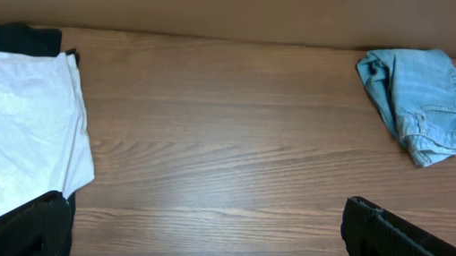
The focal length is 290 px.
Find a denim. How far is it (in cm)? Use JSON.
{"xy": [418, 90], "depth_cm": 64.1}
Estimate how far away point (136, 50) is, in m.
0.641
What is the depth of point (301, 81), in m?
0.670
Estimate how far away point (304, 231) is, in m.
0.539
